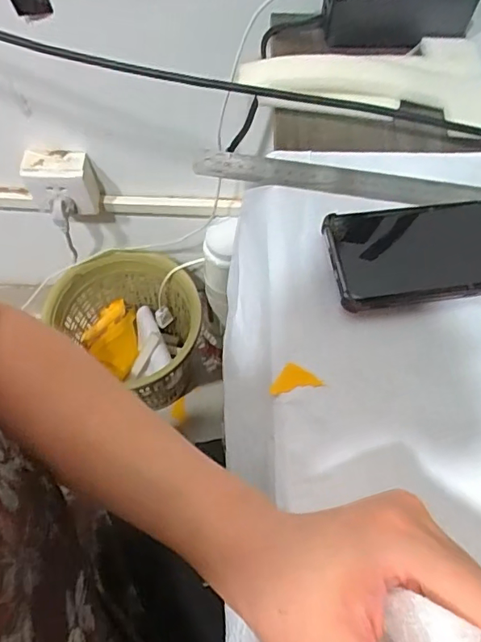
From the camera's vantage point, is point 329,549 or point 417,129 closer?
point 329,549

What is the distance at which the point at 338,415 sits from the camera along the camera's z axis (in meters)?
0.336

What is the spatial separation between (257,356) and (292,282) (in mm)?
61

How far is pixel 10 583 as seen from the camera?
217 mm

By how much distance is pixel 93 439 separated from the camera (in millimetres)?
274

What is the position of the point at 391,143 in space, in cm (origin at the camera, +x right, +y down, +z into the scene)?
(12.7, -14.9, 43.3)

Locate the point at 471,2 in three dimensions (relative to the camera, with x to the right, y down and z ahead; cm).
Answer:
(19.8, -27.2, 44.0)

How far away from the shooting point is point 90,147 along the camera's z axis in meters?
0.724

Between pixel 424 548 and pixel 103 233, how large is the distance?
32.55 inches

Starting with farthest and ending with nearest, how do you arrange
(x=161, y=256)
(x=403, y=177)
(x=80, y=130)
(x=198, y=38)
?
(x=161, y=256)
(x=198, y=38)
(x=80, y=130)
(x=403, y=177)

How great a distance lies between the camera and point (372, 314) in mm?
363

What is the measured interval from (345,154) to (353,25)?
12.5 cm

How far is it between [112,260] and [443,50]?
2.112 ft

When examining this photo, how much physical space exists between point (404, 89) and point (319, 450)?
31.6 centimetres

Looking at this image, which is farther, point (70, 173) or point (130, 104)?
point (70, 173)

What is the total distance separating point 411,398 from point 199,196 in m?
0.528

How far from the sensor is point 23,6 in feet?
1.807

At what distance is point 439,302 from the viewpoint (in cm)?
36.8

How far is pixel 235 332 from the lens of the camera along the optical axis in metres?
0.442

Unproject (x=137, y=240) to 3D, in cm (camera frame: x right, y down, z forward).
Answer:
(-17.3, -13.5, 87.1)

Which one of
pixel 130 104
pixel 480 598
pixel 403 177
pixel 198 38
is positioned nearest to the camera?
pixel 480 598

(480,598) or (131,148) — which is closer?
(480,598)

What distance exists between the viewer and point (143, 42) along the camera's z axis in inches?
31.37
